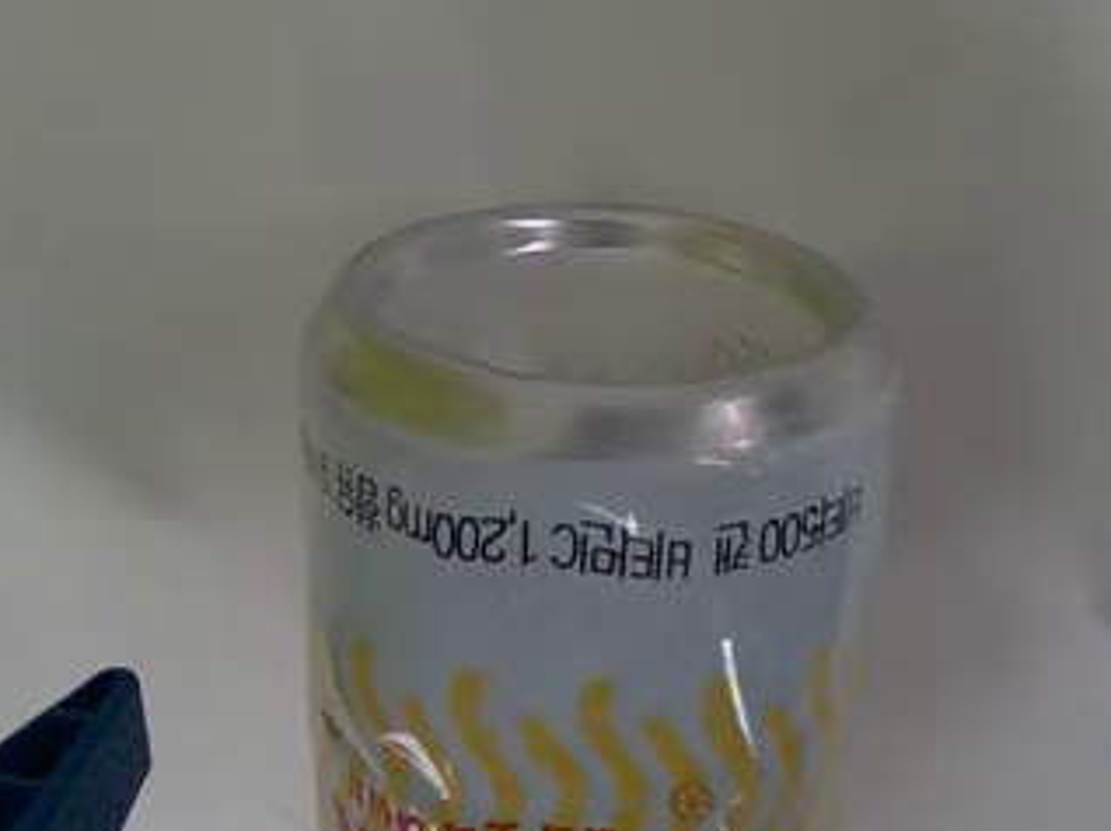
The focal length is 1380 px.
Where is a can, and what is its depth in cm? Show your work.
Location: (592, 822)
Edge pixels: (323, 810), (826, 810)
Apparent span = 826 - 323 = 503 px
True span ≈ 4.4 cm
Distance from the camera = focal length × true span / apparent span = 1380 × 4.4 / 503 = 12.1 cm
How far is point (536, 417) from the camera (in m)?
0.10
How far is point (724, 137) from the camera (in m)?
0.14
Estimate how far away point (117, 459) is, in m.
0.17
